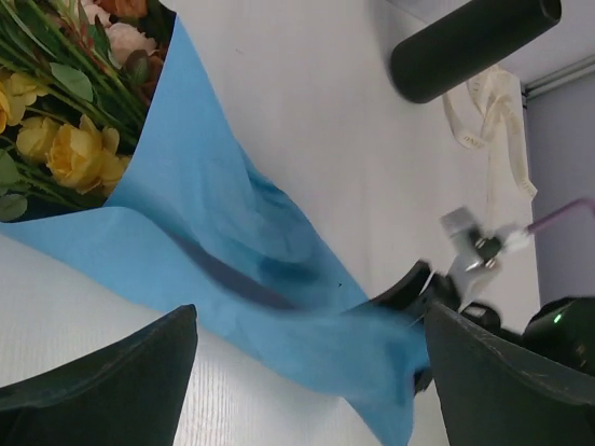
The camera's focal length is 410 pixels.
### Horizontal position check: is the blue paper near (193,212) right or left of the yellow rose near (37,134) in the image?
right

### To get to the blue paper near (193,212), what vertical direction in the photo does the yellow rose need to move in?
down

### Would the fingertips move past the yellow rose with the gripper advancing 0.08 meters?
nope

